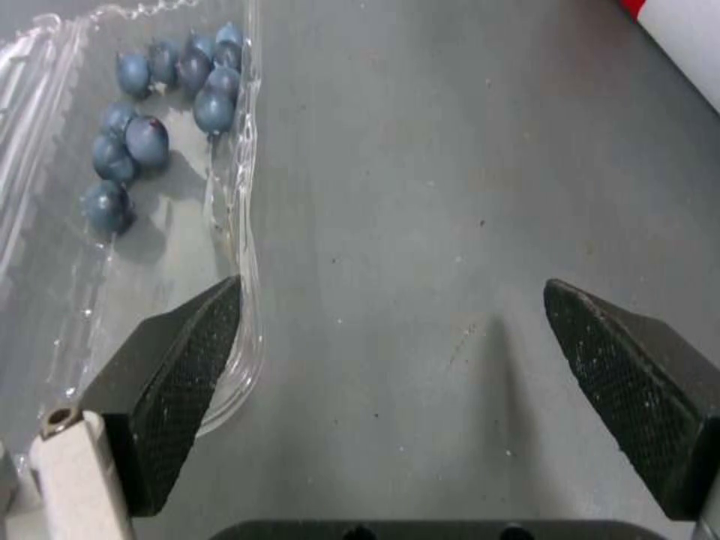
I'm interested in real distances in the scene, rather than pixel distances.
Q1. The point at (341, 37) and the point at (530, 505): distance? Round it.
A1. roughly 22 centimetres

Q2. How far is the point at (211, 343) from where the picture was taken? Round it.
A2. roughly 10 centimetres

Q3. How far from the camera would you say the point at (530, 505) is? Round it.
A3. roughly 11 centimetres

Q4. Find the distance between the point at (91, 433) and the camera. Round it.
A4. roughly 6 centimetres

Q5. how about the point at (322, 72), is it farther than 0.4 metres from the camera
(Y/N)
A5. N

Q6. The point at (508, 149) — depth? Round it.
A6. roughly 18 centimetres

